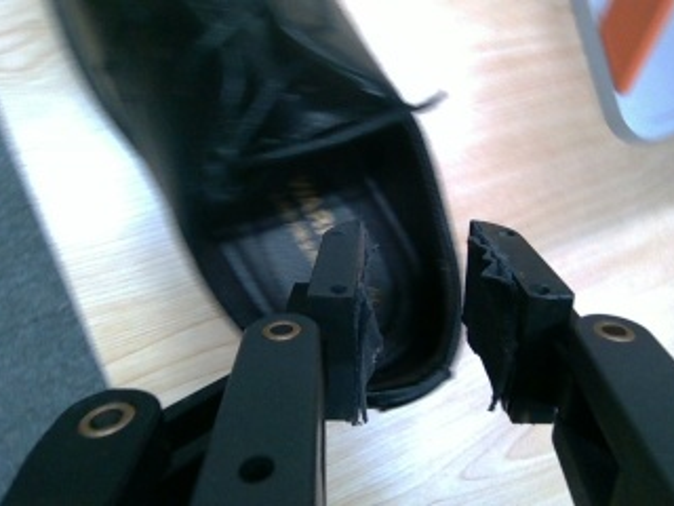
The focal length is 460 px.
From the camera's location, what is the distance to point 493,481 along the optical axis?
25.1 centimetres

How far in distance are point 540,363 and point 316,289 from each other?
42 millimetres

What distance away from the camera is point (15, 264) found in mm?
862

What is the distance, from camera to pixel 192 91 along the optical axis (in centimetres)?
20.6

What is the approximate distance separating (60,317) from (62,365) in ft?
0.295

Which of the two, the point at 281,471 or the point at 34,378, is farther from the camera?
the point at 34,378

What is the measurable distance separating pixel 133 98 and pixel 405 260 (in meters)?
0.146

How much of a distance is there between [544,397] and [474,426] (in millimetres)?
185

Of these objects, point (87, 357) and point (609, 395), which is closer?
point (609, 395)

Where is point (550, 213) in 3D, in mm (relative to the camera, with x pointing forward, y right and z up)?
(245, 119, 22)

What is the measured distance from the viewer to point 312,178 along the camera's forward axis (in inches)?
8.73

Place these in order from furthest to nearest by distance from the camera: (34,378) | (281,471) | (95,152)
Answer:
(34,378) > (95,152) > (281,471)

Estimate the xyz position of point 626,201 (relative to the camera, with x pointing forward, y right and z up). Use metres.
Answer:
(0.251, 0.167, 0.030)

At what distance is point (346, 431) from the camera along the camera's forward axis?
9.50 inches

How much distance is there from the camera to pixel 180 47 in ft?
0.672

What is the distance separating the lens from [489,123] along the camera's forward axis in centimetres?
23.9

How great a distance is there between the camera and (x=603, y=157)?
248 mm

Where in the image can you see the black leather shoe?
(274, 159)
